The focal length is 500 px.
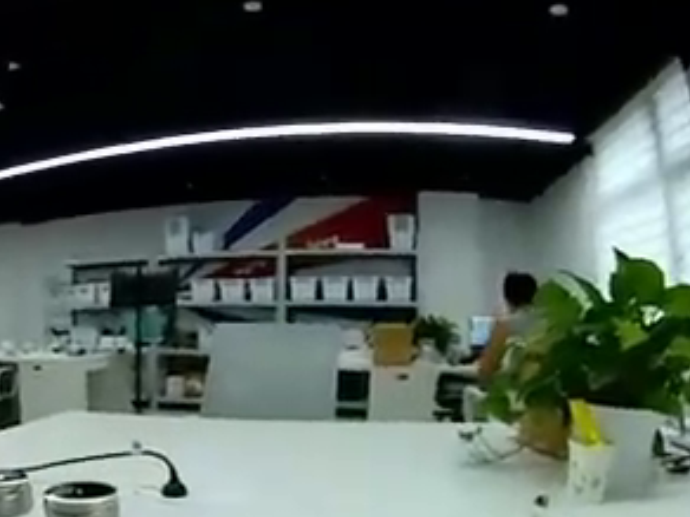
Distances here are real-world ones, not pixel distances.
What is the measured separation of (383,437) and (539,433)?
13.63 inches

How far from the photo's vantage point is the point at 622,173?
3448 mm

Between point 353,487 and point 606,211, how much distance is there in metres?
3.837

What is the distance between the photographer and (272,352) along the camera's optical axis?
1659mm

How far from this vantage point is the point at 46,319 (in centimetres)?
488.0

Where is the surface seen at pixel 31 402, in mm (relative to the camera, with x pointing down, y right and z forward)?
(970, -2259, 2986)

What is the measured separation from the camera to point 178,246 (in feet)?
17.767

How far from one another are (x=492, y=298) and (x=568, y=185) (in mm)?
1464

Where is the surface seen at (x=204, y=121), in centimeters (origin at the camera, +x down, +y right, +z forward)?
(-120.3, -114.2, 403.4)

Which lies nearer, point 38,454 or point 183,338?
point 38,454

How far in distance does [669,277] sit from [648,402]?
274.6 cm

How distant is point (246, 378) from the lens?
64.71 inches

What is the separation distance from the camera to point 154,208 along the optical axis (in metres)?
5.513

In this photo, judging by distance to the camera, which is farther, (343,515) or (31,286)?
(31,286)

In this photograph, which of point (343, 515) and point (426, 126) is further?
point (426, 126)

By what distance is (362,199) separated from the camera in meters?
5.580

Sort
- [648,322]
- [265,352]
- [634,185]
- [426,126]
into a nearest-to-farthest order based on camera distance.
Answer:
[648,322], [265,352], [634,185], [426,126]

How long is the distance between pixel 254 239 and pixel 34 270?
2.603 m

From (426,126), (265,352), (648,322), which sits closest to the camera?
(648,322)

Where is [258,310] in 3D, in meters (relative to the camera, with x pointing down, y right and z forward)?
(0.554, -0.925, 5.293)

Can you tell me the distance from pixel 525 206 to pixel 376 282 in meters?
1.960

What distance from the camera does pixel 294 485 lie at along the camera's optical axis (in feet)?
2.225

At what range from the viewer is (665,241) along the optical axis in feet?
9.392
